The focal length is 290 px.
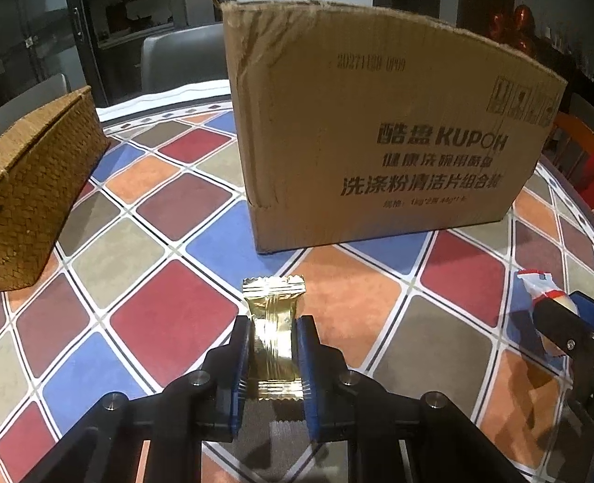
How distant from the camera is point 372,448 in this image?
0.163ft

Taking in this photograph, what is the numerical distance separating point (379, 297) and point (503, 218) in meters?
0.174

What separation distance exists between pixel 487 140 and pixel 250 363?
7.27 inches

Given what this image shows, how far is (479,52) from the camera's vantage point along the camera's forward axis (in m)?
0.099

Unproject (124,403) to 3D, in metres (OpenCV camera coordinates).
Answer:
(-0.045, 0.043, 0.057)

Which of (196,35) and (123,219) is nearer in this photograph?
(123,219)

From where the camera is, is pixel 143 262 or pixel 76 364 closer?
pixel 76 364

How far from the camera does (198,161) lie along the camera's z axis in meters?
0.276

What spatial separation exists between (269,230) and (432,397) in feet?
0.435

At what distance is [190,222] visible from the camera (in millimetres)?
215

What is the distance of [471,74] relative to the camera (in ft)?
0.359

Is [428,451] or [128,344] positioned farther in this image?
[128,344]

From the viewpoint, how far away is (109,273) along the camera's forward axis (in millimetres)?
180

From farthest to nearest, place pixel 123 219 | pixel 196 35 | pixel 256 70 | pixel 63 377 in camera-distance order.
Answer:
pixel 196 35
pixel 123 219
pixel 63 377
pixel 256 70

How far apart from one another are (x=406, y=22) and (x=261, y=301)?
0.141 m

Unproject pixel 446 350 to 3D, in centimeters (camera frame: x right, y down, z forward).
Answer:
(9.2, 6.4, 14.8)

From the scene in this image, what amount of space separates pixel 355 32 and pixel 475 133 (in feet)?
0.322

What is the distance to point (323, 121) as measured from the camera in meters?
0.123

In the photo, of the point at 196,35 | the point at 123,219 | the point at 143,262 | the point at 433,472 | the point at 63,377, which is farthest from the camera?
the point at 196,35

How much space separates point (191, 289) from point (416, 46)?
18.7cm

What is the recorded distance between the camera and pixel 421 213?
0.190 meters

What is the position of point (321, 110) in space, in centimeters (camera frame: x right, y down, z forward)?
(1.2, -5.9, 11.9)

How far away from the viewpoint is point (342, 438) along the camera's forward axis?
2.48 inches
